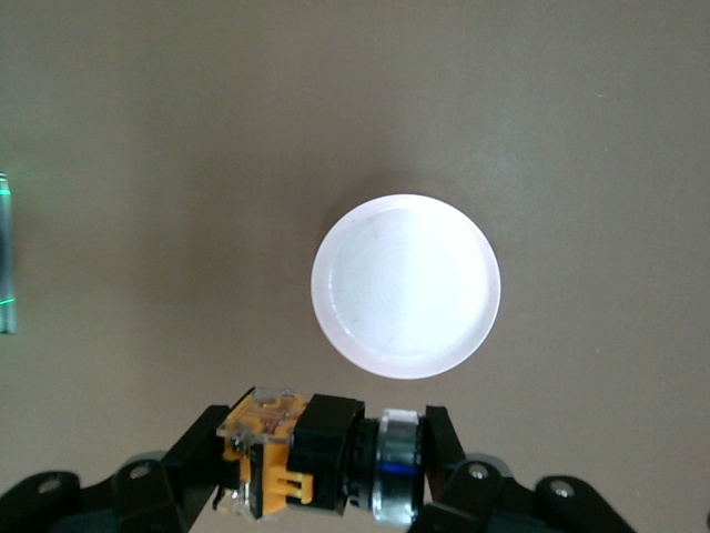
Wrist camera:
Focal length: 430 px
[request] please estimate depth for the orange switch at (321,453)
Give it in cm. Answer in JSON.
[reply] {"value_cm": 12.7}
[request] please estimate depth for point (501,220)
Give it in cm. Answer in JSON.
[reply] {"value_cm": 41.6}
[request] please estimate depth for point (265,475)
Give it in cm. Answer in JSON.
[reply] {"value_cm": 12.9}
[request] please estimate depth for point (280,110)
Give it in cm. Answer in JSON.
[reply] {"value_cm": 43.2}
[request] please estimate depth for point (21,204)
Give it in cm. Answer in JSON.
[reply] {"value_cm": 49.9}
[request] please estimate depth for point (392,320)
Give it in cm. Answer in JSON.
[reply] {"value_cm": 44.6}
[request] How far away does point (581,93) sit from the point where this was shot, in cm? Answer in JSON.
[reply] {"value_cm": 38.7}
